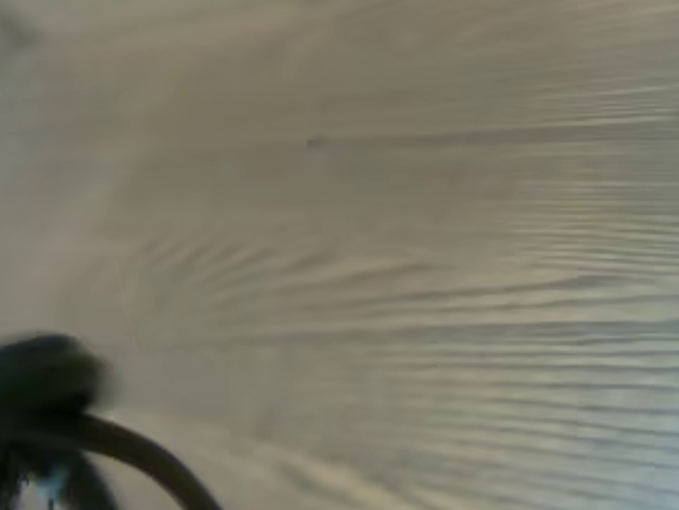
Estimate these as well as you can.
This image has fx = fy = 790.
Give the depth of the point at (341, 279) relative to the camera. Report lengths in centimeters.
Answer: 48
Is the point at (658, 105) more distant from the camera than 76 cm?
Answer: no
Work out how far the point at (540, 431) is from the camera's viewpoint. Report lengths in centimeters.
Answer: 36
quick q: the point at (479, 325) farther from cam than the point at (119, 90)?
Answer: no
